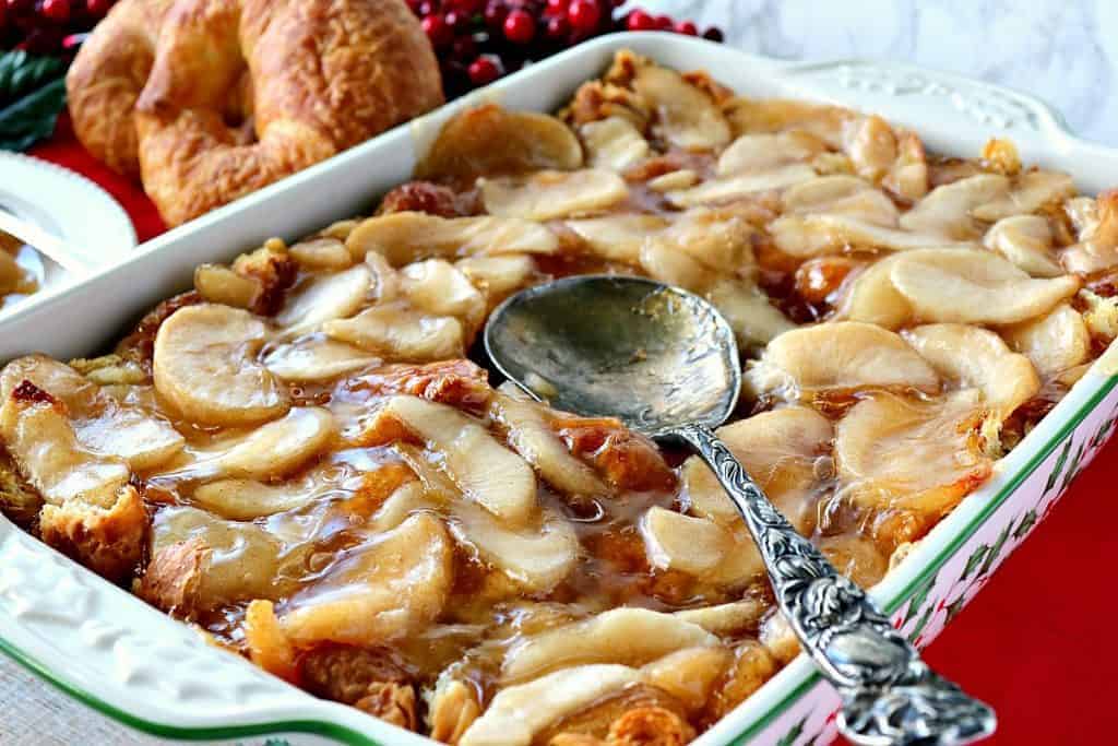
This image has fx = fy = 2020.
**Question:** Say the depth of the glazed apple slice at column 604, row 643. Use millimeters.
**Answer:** The range from the camera to the glazed apple slice at column 604, row 643 is 452 millimeters.

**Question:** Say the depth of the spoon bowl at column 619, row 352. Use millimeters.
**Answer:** The range from the camera to the spoon bowl at column 619, row 352 is 581 millimeters.

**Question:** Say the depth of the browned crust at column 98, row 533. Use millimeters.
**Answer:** The range from the camera to the browned crust at column 98, row 533 is 473 millimeters.

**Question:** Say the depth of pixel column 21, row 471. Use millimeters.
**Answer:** The range from the camera to pixel column 21, row 471 is 504 millimeters.

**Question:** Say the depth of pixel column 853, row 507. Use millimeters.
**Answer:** The range from the camera to pixel column 853, row 507 is 500 millimeters.

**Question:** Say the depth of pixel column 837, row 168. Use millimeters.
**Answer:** The range from the camera to pixel column 837, row 168 is 670 millimeters.

